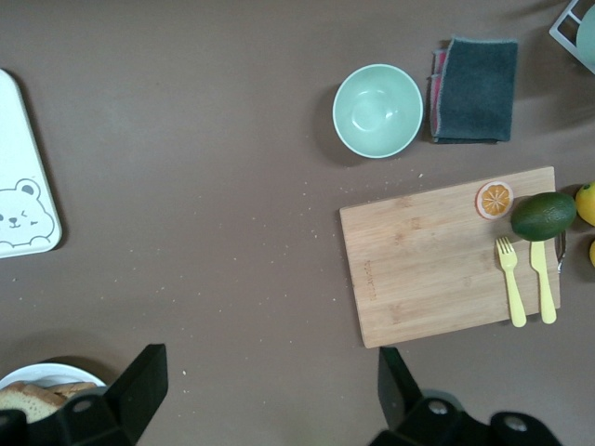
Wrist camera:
Pixel column 235, row 297 has a depth from the camera of 0.580 m.
Looking through the camera, pixel column 221, row 339 is about 0.596 m away.
The distance between the lens and pixel column 203, row 401 is 0.620 m.
Pixel column 150, row 276 is at a depth of 0.569 m.
Taking depth into account, pixel column 321, row 384 and pixel column 25, row 247 are 0.523 m apart.
The z-distance from the camera to pixel column 321, row 384 is 0.618 m.
Measured from the camera, pixel column 192, row 233 is 0.556 m away.
